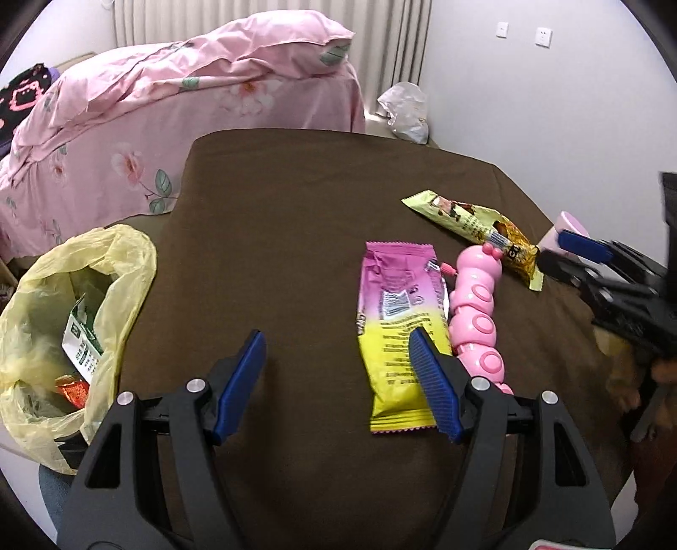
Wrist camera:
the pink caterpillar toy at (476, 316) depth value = 14.1 centimetres
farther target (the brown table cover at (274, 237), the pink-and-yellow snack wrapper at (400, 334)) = the brown table cover
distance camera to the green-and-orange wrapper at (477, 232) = 21.2 centimetres
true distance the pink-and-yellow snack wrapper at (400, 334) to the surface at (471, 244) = 14.9 centimetres
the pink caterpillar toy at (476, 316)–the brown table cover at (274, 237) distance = 15.0 centimetres
